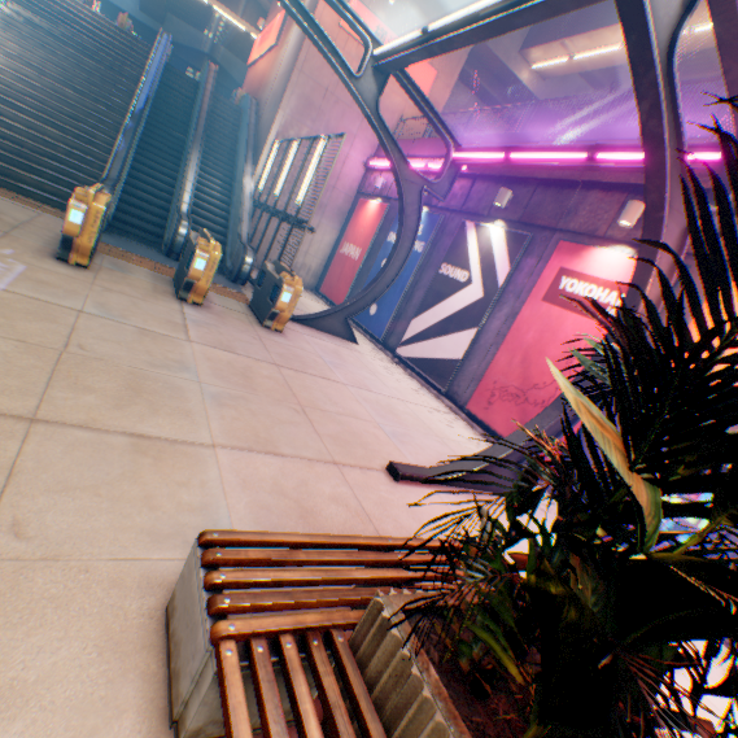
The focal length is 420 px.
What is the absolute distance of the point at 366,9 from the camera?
51.5 ft

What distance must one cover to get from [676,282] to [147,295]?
949cm

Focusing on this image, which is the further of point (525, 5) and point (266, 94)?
point (266, 94)

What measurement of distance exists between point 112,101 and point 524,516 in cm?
1777

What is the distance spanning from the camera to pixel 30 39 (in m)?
13.2

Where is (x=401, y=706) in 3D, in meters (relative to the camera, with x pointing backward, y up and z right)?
(-1.82, -1.49, 0.14)

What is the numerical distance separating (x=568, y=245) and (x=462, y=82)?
17133mm

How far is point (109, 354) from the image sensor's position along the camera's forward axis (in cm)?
508

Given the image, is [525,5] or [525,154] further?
[525,154]

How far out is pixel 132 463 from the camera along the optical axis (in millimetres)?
3512

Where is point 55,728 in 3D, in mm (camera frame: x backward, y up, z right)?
(-1788, -1566, -1368)

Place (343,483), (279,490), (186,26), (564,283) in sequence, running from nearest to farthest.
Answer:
(279,490), (343,483), (564,283), (186,26)

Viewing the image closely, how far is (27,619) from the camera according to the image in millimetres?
2115

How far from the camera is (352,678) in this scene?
1937 millimetres

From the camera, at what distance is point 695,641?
516 centimetres

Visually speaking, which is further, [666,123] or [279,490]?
[666,123]

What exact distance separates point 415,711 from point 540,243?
9873 mm

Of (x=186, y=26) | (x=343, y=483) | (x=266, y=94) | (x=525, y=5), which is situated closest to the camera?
(x=343, y=483)

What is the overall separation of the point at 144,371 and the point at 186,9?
48452mm

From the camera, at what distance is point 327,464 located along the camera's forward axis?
16.5 feet

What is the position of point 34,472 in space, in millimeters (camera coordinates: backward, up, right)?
(-2966, -750, -2412)

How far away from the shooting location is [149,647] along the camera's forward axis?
7.40 ft

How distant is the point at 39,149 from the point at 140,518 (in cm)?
1352
